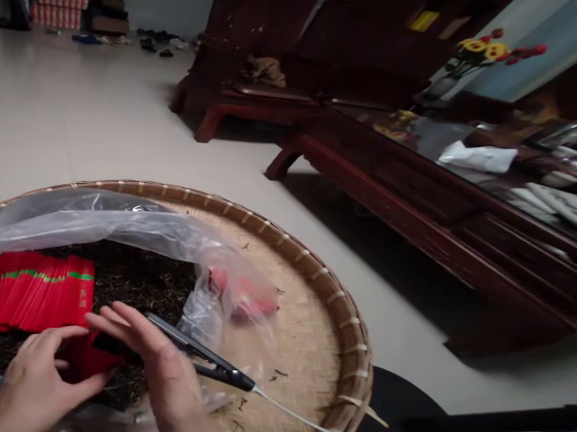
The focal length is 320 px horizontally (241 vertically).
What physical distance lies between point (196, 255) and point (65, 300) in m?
0.197

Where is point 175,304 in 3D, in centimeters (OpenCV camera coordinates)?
(-14.6, 16.9, 43.8)

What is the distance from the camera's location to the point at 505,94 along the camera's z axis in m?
3.188

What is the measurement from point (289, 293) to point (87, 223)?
1.420 ft

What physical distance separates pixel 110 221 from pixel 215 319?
0.241m

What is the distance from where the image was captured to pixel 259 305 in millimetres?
489

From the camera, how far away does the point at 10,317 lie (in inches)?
10.68

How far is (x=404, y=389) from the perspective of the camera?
1.193 m

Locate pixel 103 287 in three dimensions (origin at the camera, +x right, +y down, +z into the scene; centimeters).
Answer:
(-24.2, 13.6, 39.9)

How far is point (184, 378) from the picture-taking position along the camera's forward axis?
219 millimetres

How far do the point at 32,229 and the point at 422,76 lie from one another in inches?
142.75

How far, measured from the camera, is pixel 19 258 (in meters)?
0.306

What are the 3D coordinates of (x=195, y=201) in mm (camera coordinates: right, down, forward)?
(-195, -47, 731)

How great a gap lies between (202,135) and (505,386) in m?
1.918

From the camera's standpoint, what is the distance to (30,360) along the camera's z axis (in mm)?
216

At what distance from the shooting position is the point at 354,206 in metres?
1.844

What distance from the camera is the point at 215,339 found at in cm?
45.3

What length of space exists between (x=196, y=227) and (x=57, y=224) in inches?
7.37
